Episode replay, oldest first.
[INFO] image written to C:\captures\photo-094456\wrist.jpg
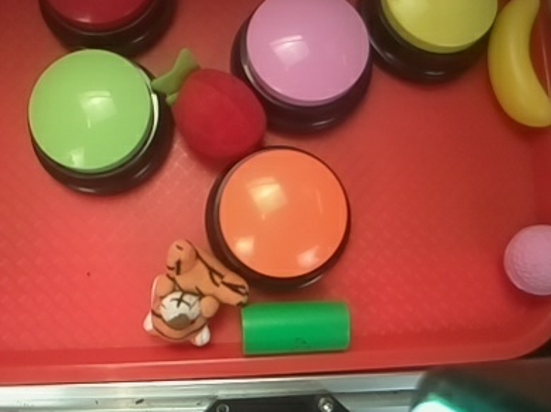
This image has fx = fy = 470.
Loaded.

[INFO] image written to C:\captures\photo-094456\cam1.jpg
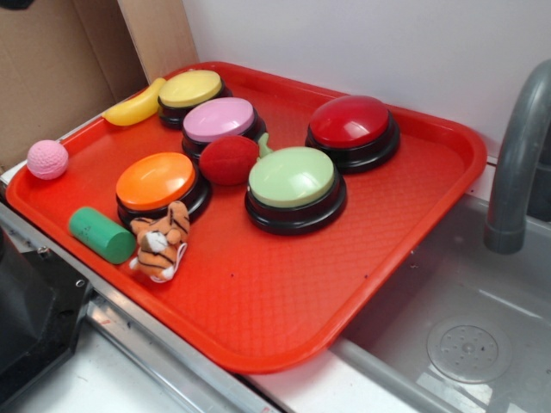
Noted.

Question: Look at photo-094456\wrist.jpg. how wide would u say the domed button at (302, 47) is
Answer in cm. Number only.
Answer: 7.6

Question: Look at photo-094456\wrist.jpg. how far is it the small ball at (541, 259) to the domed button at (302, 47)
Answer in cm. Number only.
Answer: 18.8

